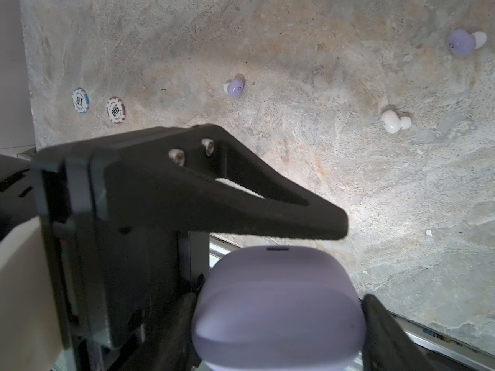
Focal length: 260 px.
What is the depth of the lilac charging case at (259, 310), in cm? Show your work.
Physical size ~ 5.4 cm
Edge pixels: (194, 310), (362, 310)
Size in pixels = 362 - 194 = 168 px
Depth = focal length * physical size / size in pixels = 260 * 5.4 / 168 = 8.4 cm
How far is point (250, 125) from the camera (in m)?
0.327
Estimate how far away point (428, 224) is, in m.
0.266
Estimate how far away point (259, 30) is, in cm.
29.9
